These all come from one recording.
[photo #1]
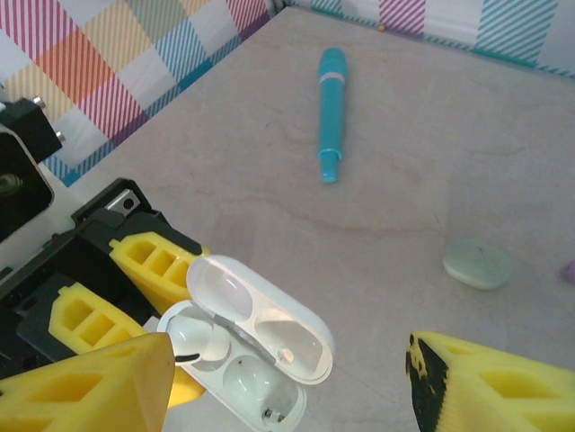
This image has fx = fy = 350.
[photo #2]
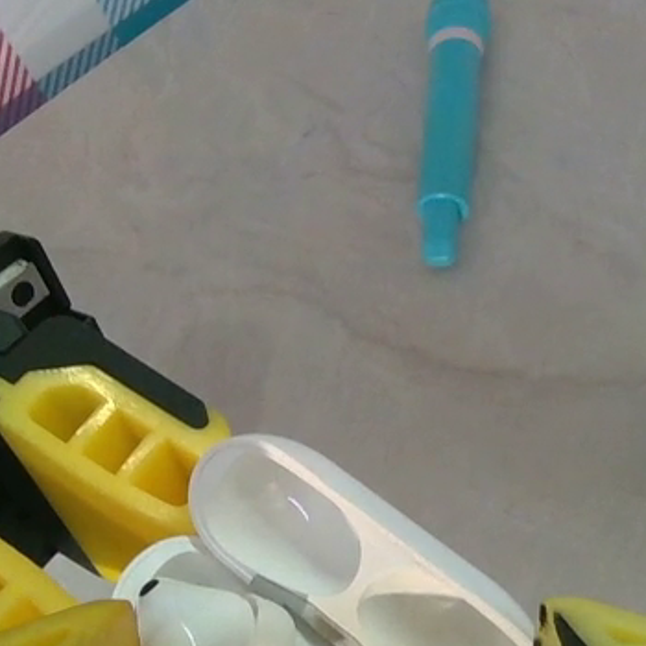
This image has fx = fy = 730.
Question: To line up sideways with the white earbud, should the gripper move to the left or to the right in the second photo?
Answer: left

